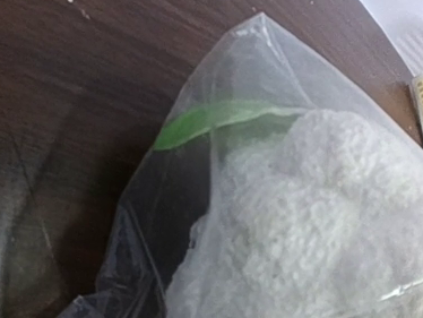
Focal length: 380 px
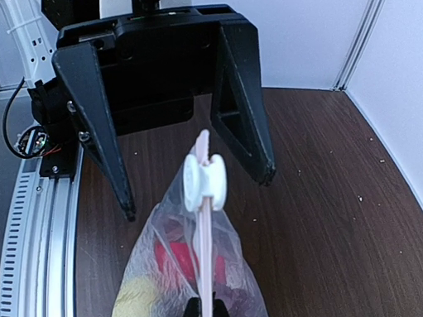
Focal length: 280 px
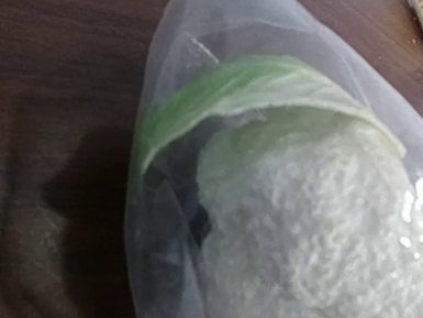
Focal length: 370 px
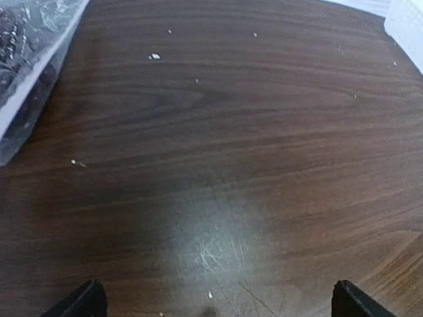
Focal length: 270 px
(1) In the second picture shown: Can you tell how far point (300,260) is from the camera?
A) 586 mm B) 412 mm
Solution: B
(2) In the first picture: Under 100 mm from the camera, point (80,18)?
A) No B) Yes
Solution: A
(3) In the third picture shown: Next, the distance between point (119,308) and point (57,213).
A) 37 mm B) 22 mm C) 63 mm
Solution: A
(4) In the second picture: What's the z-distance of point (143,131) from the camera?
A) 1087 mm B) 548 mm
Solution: B
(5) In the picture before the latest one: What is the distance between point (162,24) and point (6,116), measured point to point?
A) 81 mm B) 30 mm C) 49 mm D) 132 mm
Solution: A
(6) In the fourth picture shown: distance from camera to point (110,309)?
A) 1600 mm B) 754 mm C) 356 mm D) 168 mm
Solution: D
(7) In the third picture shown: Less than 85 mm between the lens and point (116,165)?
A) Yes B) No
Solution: B
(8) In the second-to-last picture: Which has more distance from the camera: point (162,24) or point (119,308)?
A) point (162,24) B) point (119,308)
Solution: A
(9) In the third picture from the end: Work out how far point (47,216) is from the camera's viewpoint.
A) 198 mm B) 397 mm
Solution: B
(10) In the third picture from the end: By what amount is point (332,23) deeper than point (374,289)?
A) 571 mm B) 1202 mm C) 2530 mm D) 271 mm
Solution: D
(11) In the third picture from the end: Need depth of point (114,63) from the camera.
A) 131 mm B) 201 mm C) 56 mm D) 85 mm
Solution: A
